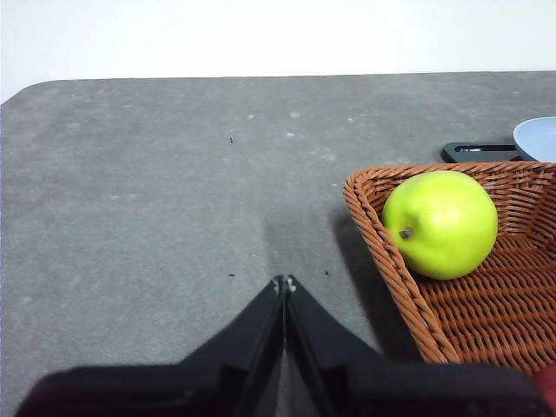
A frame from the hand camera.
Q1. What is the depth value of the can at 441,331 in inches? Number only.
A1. not found

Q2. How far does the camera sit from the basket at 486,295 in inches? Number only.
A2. 10.8

